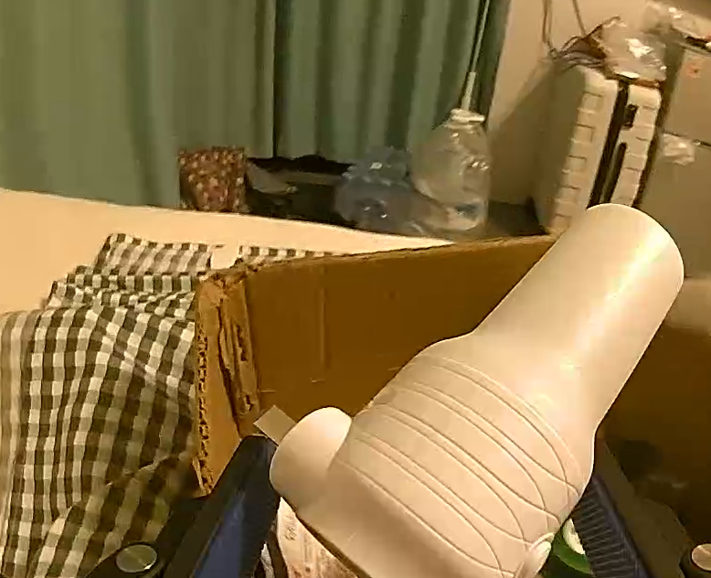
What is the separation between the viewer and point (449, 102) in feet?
6.83

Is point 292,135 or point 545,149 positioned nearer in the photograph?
point 545,149

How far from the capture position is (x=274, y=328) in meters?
0.33

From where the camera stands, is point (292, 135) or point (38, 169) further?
point (292, 135)

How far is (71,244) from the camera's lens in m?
0.57

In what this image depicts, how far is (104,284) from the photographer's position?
1.664 feet

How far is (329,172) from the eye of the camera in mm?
2237

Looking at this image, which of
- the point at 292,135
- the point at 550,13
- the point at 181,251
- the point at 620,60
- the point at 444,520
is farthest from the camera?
the point at 292,135

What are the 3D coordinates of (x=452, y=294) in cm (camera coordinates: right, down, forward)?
(6.1, 0.3, 35.0)

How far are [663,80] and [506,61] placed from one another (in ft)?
2.02

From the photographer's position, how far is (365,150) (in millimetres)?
2245

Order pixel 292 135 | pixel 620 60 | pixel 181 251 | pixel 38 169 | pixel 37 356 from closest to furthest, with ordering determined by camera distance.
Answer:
pixel 37 356, pixel 181 251, pixel 38 169, pixel 620 60, pixel 292 135

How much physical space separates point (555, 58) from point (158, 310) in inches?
73.54

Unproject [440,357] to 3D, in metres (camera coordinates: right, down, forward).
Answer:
(0.015, 0.012, 0.099)

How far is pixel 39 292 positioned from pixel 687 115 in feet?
5.83

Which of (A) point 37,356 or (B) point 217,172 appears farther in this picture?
(B) point 217,172

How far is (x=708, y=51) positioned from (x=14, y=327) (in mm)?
1894

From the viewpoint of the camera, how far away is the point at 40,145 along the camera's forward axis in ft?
3.18

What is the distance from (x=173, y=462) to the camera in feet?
1.08

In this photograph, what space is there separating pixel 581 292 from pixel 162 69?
1.43m

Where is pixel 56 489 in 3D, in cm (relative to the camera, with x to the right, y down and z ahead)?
(-19.7, 12.6, 31.0)

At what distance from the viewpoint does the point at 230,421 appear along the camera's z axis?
12.27 inches

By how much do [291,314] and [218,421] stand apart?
9.1 cm
